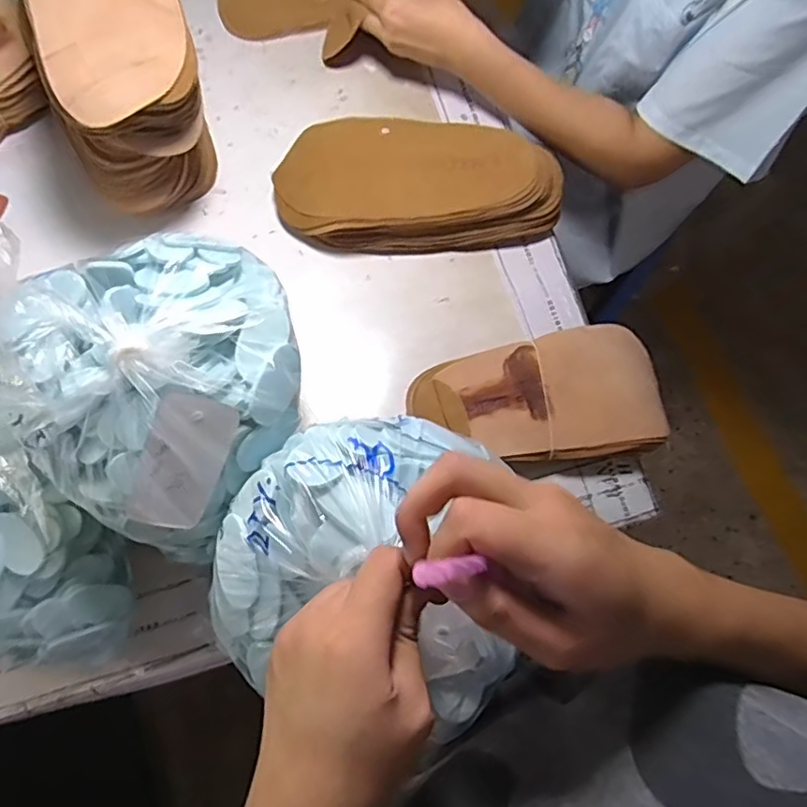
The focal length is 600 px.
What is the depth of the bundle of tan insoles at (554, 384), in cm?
56.1
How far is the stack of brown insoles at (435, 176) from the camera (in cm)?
61.2
